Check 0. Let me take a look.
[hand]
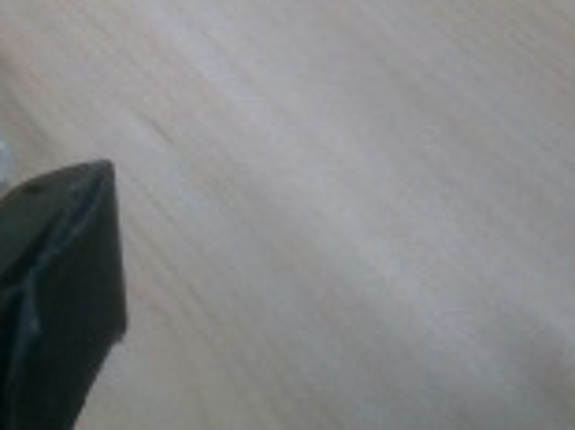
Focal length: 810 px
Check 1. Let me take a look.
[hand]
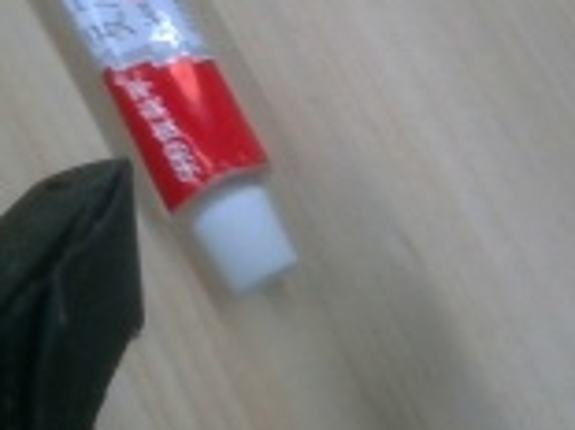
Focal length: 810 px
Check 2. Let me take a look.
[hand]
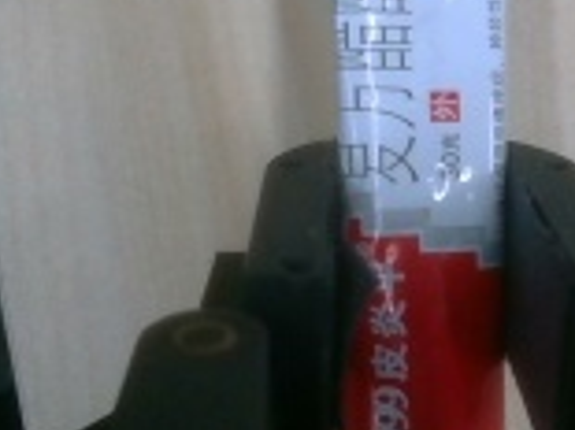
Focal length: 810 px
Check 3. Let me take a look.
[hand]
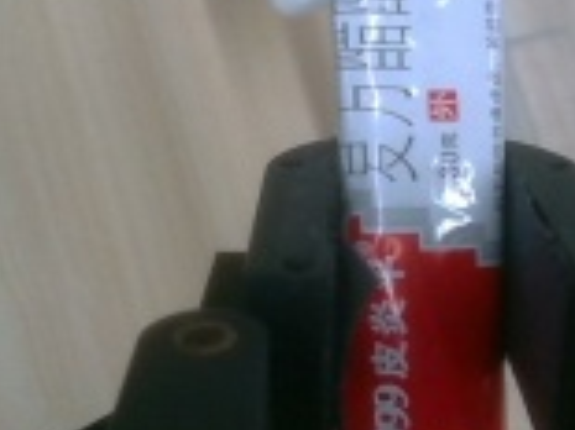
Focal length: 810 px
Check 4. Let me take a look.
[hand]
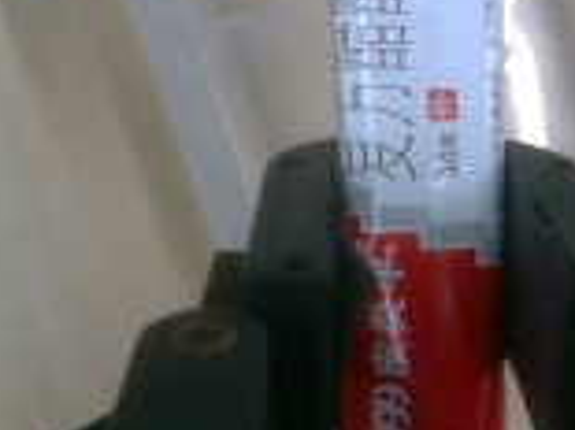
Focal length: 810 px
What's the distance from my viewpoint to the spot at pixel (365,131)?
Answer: The photo places the spot at pixel (365,131) at a depth of 9 centimetres.
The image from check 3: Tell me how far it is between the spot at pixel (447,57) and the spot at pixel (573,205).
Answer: Between the spot at pixel (447,57) and the spot at pixel (573,205), the distance is 2 centimetres.
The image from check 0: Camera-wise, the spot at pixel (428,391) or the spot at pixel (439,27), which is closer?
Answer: Of the spot at pixel (439,27) and the spot at pixel (428,391), the one nearer the lens is the spot at pixel (428,391).
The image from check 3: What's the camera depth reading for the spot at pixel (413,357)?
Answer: From the lens, the spot at pixel (413,357) is about 9 centimetres away.
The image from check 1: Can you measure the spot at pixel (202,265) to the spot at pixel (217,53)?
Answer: distance from the spot at pixel (202,265) to the spot at pixel (217,53) is roughly 4 centimetres
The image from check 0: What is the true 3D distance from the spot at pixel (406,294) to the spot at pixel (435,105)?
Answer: The direct distance between the spot at pixel (406,294) and the spot at pixel (435,105) works out to 4 centimetres.
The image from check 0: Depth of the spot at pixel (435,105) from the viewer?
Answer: The camera sees the spot at pixel (435,105) at a depth of 15 centimetres.
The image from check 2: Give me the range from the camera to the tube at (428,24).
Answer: The range from the camera to the tube at (428,24) is 8 centimetres.
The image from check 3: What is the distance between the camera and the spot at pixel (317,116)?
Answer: The camera depth at the spot at pixel (317,116) is 26 centimetres.
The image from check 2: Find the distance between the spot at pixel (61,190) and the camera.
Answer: Relative to the camera, the spot at pixel (61,190) sits at a depth of 13 centimetres.
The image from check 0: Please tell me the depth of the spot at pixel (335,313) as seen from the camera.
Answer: The spot at pixel (335,313) lies at roughly 13 centimetres from the camera.
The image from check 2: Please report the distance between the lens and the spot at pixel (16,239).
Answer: The photo places the spot at pixel (16,239) at a depth of 13 centimetres.
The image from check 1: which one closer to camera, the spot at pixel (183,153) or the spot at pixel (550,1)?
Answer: Between the spot at pixel (183,153) and the spot at pixel (550,1), the one closer to the camera is the spot at pixel (183,153).
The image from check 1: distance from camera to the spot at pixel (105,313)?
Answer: The camera sees the spot at pixel (105,313) at a depth of 9 centimetres.
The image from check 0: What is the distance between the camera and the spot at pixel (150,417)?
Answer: Looking through the camera, the spot at pixel (150,417) is about 13 centimetres away.
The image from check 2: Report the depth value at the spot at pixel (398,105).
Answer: The distance between the camera and the spot at pixel (398,105) comes out to 9 centimetres.
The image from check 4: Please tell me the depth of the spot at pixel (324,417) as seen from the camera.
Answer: The spot at pixel (324,417) lies at roughly 8 centimetres from the camera.
